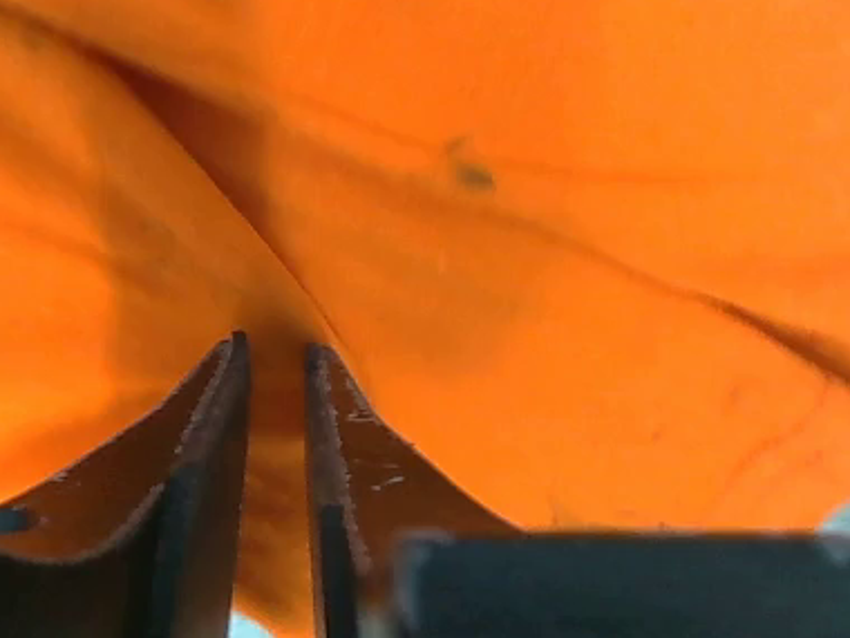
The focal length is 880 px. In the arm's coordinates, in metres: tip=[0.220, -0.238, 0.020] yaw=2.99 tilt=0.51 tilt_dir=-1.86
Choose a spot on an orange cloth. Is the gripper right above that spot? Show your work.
Orange cloth: at (564, 68)
Spot straight below the gripper: (274, 349)
Gap right in the image ≈ 0.046 m
Gap up in the image ≈ 0.049 m
Image right, in the arm's axes = (cos(yaw), sin(yaw)) = (cos(2.99), sin(2.99)) = (-0.989, 0.151)
Image up, in the arm's axes = (-sin(yaw), cos(yaw)) = (-0.151, -0.989)
Move = gap right × image right + gap up × image up = 0.046 × (-0.989, 0.151) + 0.049 × (-0.151, -0.989) = (-0.053, -0.042) m
New position = tip + move = (0.220, -0.238) + (-0.053, -0.042) = (0.167, -0.280) m
Length of the move = √((-0.053)² + (-0.042)²) = 0.068 m
Lined up (within 0.02 m)? 0.068 ≥ 0.02, so no
